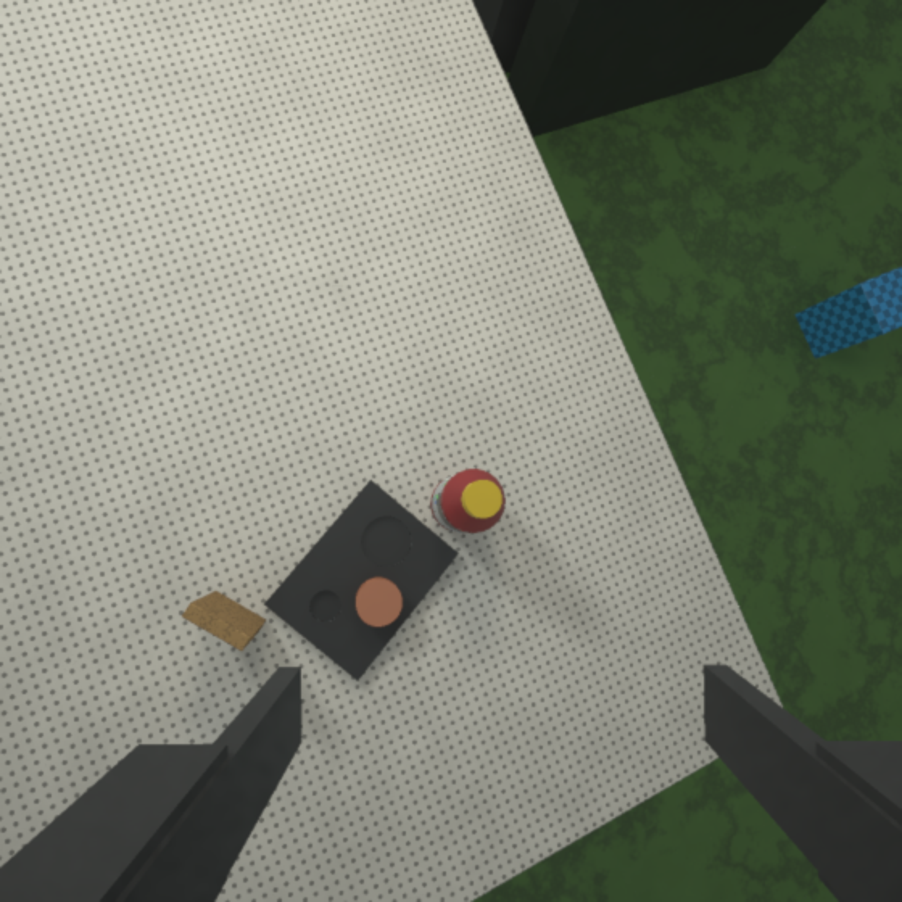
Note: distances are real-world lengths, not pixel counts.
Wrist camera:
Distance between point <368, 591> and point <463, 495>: 13.0 cm
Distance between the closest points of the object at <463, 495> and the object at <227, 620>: 17.7 cm
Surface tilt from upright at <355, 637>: 90 deg
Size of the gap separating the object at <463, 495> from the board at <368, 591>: 1.0 cm
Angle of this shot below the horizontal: 78 deg
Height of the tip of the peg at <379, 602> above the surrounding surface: 2.2 cm
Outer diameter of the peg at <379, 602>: 4.0 cm
